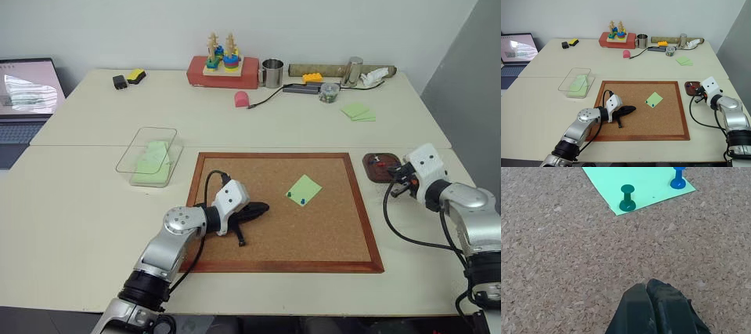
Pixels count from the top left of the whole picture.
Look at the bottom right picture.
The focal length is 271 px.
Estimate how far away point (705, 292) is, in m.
0.109
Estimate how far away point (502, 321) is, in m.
0.104
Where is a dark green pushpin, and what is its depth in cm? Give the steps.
Position in the image: (627, 197)
Edge pixels: (627, 184), (627, 211)
Size in the image = 211 − 184 = 27 px
Real size ≈ 1.4 cm
Depth = focal length × real size / size in the image = 271 × 1.4 / 27 = 14.1 cm
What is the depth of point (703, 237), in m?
0.128
